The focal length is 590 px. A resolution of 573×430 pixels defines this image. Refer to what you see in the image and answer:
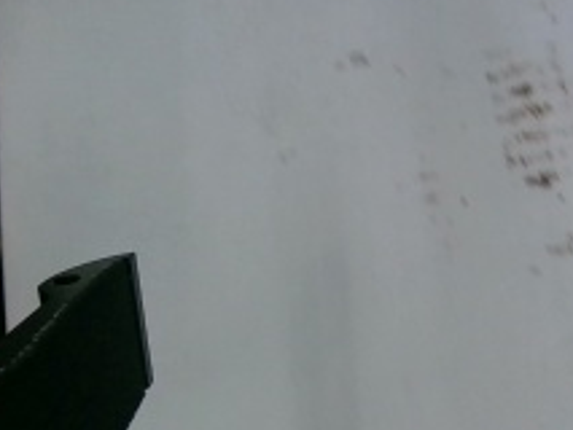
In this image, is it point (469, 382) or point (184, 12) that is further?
point (184, 12)

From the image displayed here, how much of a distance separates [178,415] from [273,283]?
6.5cm

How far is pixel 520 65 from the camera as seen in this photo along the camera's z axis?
27.7 centimetres

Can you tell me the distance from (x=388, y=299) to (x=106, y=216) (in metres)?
0.13

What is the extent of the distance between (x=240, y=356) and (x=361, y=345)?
0.05 metres

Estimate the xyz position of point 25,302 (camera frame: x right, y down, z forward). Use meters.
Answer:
(-0.106, 0.036, 0.252)

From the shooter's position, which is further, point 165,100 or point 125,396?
point 165,100

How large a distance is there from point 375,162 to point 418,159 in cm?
2.0

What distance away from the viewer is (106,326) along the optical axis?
0.294 feet

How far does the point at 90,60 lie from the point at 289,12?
9.4 centimetres

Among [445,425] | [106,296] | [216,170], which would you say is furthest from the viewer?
[216,170]

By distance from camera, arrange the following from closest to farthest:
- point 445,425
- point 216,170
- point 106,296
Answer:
point 106,296, point 445,425, point 216,170

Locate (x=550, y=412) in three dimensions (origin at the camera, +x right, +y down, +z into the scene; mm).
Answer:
(113, 85, 235)

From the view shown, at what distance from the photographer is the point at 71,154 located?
0.880ft

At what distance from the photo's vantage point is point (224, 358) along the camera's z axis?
24.5 centimetres

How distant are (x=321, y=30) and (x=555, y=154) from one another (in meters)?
0.13

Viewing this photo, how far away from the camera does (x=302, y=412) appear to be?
0.24 metres

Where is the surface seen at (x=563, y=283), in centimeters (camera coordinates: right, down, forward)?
(12.5, 3.1, 24.9)

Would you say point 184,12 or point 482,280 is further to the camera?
point 184,12

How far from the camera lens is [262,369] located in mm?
243

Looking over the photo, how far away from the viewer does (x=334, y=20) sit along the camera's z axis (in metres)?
0.28

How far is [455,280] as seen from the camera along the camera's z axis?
251mm

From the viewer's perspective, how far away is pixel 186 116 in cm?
27.2
